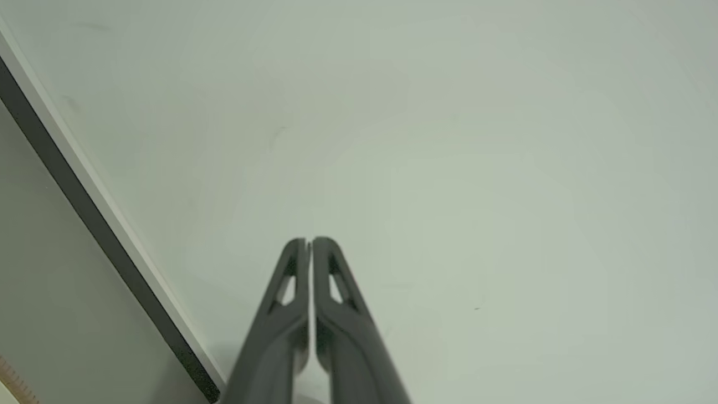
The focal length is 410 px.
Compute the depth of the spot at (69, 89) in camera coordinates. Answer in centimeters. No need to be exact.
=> 53 centimeters
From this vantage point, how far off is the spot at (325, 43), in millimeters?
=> 522 millimeters
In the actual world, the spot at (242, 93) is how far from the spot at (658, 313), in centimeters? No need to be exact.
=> 78 centimeters
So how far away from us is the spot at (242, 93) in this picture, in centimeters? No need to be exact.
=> 54 centimeters
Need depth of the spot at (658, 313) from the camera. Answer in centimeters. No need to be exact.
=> 75 centimeters
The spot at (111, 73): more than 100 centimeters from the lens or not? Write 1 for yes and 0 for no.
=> 0
